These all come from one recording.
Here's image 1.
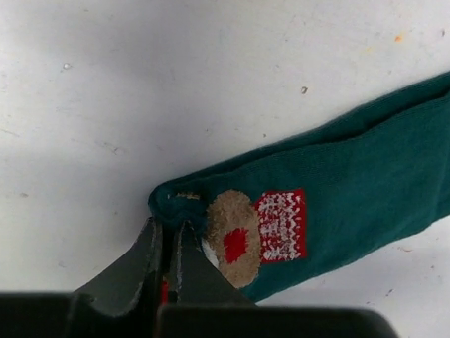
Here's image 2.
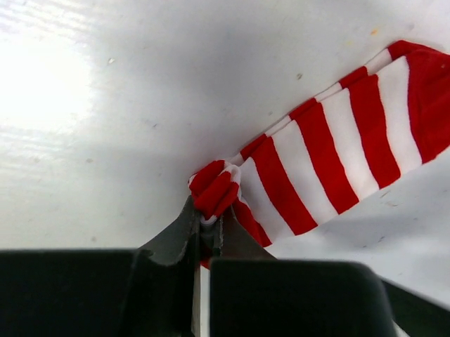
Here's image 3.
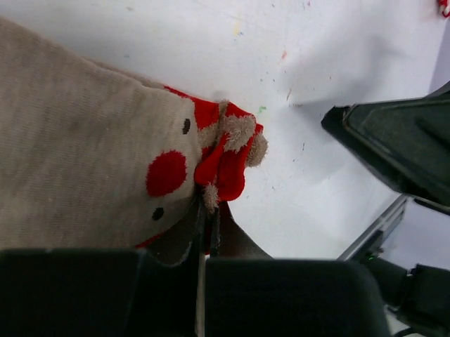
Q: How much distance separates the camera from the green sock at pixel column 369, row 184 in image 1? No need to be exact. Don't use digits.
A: nineteen centimetres
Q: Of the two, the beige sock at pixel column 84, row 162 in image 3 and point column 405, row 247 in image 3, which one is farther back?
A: point column 405, row 247 in image 3
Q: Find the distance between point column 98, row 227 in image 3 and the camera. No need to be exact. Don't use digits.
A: ten centimetres
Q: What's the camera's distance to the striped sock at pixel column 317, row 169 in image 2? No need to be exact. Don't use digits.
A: sixteen centimetres
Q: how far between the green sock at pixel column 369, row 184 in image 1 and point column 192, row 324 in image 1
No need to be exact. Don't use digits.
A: seventeen centimetres
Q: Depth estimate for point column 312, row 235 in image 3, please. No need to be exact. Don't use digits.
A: twenty-nine centimetres
